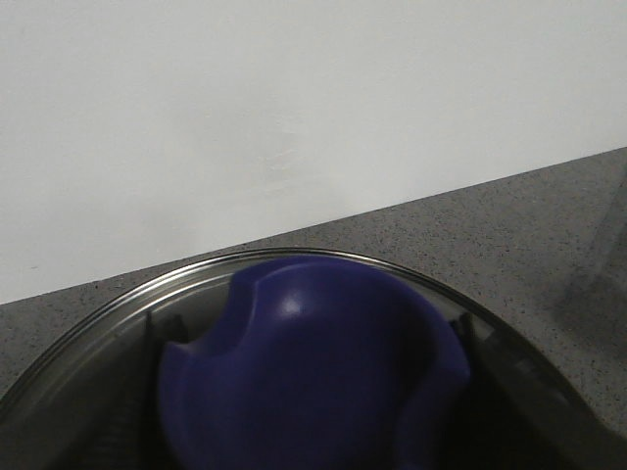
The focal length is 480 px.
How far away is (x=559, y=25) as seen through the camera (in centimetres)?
44.3

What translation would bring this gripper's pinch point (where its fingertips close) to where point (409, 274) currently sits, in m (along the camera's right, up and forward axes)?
(0.039, 0.009, 0.078)

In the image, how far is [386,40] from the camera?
1.226 feet

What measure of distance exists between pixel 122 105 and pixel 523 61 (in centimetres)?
35.1

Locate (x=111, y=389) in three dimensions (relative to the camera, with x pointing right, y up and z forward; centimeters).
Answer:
(-3.3, -2.9, 8.0)

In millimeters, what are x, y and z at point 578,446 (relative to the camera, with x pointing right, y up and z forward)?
(37, -32, 67)

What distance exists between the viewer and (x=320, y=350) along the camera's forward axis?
0.362ft

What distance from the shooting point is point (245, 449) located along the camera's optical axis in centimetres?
9.0

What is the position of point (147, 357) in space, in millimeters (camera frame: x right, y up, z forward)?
(-32, -27, 94)

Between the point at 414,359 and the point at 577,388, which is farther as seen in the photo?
the point at 577,388

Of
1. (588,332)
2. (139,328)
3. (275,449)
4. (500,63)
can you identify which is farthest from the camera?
(500,63)

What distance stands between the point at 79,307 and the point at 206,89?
183mm

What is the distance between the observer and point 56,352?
0.15m

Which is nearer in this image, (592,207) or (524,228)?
(524,228)

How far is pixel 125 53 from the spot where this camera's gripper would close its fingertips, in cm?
25.0

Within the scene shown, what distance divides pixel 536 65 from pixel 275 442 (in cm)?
46.3

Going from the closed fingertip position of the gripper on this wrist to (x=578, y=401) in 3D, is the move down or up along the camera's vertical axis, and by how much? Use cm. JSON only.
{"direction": "down", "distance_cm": 2.4}

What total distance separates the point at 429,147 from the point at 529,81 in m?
0.12

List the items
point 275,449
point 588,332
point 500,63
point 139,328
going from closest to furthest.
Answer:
point 275,449
point 139,328
point 588,332
point 500,63

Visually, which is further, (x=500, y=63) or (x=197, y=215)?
(x=500, y=63)

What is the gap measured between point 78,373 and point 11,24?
21.5 cm

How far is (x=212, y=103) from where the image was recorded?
0.34 m

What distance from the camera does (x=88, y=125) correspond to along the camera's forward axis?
309 mm

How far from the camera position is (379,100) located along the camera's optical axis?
1.320 feet

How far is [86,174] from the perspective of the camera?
1.072 feet

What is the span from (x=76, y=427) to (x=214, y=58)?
0.944 feet

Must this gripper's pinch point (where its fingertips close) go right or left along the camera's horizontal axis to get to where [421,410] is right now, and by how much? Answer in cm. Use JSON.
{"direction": "right", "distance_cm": 2.1}
